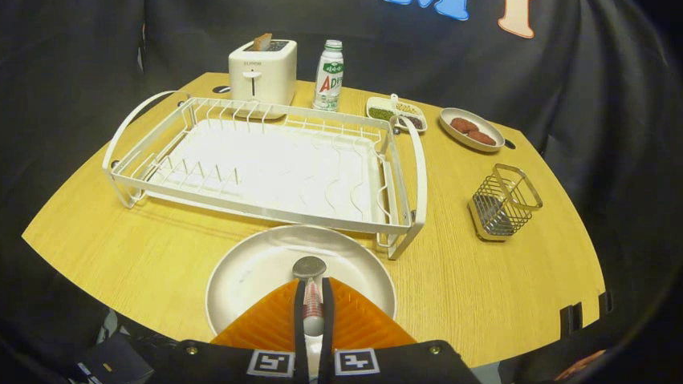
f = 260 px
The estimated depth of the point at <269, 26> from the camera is 0.668 metres.
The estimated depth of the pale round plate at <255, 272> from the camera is 0.265 metres.
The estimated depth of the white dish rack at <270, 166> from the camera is 0.410 metres.
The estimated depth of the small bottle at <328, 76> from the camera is 0.501 metres.
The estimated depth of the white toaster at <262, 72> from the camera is 0.433 metres.
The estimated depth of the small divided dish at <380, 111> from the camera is 0.623 metres.
